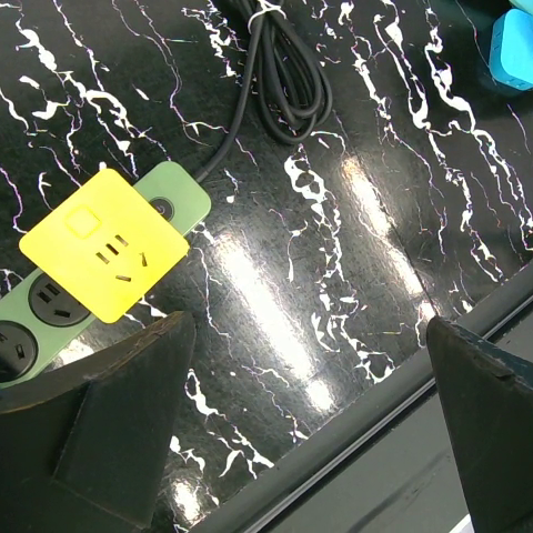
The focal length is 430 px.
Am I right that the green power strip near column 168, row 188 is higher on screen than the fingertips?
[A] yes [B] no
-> [A]
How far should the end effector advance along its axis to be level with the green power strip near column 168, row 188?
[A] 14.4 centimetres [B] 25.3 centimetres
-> [A]
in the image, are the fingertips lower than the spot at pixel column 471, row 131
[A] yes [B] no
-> [A]
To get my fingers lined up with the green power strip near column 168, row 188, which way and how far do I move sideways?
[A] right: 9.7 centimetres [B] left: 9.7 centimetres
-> [B]
